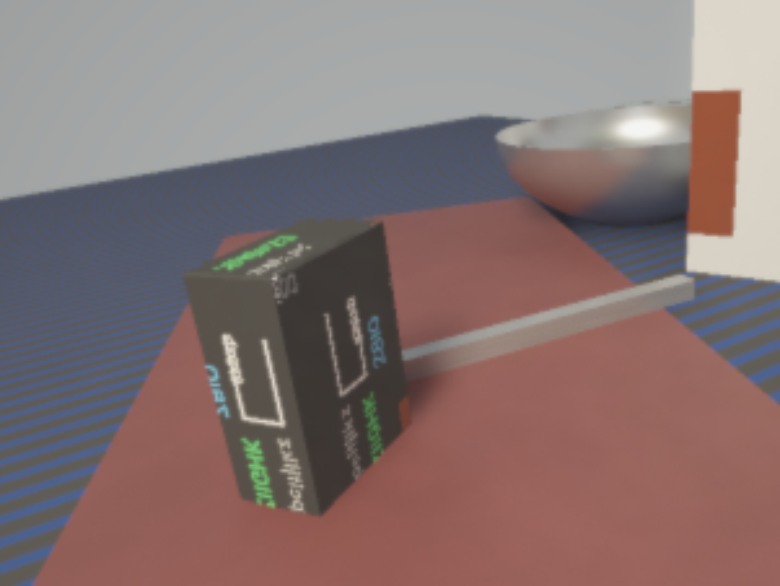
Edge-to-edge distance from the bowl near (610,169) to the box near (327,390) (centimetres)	18.1
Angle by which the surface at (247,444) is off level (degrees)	90
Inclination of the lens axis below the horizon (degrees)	19
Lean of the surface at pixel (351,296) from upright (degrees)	0
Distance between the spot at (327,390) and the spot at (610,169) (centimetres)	22.0
